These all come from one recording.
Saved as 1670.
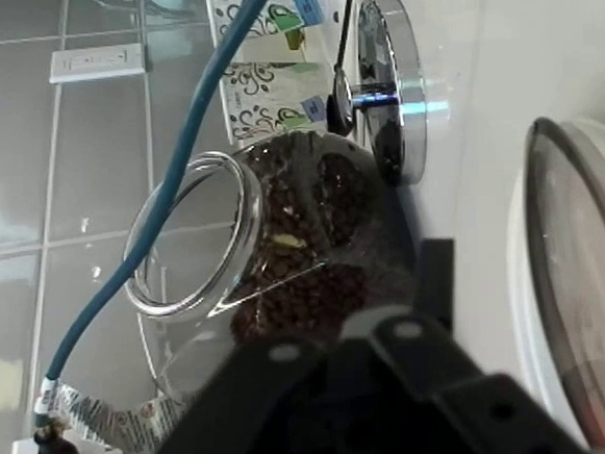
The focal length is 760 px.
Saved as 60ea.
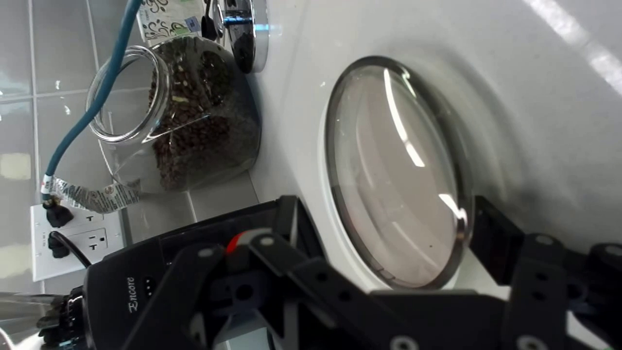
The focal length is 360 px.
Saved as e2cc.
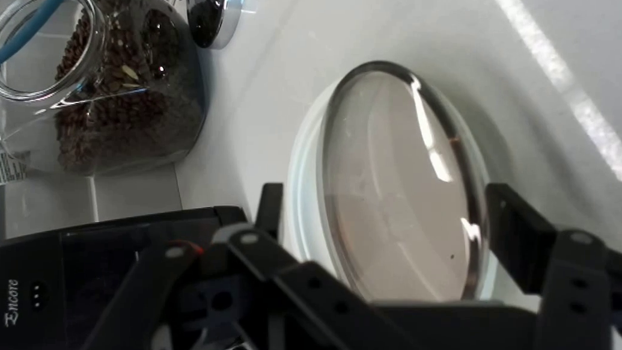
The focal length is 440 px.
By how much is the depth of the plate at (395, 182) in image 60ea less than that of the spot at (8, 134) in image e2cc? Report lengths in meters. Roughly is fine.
0.21 m
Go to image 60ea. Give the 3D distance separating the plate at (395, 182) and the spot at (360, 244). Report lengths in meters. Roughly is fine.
about 0.06 m
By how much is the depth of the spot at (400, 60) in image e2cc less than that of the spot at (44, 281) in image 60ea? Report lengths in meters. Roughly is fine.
0.25 m
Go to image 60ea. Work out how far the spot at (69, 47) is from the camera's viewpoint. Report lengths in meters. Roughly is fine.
about 0.71 m
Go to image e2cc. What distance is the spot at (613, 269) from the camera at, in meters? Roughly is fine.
about 0.12 m
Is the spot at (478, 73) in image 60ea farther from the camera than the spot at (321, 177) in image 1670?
nope
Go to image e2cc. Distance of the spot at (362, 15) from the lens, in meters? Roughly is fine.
about 0.25 m
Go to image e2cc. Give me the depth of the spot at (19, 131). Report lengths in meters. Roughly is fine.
about 0.43 m
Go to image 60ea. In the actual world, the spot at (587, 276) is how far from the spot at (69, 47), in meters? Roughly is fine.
about 0.88 m
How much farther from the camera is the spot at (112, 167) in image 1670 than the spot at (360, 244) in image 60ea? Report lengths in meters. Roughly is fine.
0.69 m
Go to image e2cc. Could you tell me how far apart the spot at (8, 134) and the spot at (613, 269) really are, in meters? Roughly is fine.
about 0.49 m
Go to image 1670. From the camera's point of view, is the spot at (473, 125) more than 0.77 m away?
nope
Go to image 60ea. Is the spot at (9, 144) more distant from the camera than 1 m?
nope
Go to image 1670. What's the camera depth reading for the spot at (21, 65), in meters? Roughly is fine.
about 1.11 m
